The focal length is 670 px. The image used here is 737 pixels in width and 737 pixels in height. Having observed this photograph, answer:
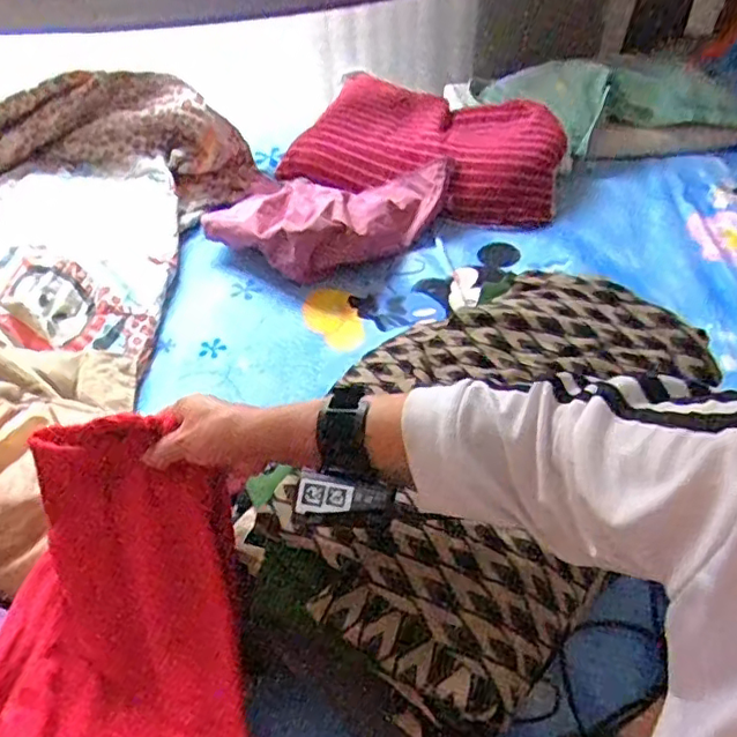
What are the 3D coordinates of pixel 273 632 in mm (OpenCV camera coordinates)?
(-80, 222, 564)

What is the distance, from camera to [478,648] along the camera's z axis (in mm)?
467

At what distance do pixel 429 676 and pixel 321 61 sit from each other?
128.2 cm

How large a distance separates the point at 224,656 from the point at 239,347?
44.7 centimetres

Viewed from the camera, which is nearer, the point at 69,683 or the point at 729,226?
the point at 69,683

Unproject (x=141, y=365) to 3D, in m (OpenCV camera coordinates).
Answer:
(-0.291, -0.004, 0.859)

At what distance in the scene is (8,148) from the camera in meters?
1.090

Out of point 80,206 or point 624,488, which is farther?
point 80,206

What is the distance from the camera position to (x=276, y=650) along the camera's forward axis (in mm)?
565

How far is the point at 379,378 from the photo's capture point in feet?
2.217

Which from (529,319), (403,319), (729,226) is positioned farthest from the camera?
(729,226)

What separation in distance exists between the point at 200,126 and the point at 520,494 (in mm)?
867

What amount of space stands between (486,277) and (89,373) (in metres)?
0.572

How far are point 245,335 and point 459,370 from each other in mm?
367

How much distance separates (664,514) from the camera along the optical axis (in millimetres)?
300

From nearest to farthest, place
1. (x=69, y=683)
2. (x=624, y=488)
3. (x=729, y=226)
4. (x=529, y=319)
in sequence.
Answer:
(x=624, y=488)
(x=69, y=683)
(x=529, y=319)
(x=729, y=226)

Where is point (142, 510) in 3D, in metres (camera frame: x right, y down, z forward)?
(-0.185, 0.116, 0.551)

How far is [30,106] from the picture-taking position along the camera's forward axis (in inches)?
43.34

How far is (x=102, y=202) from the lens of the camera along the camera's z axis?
3.314 feet

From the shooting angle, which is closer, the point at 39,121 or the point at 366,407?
the point at 366,407

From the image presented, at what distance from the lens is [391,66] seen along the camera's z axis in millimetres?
1487

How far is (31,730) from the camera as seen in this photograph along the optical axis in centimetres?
50.4

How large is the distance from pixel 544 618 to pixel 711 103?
1.057 metres
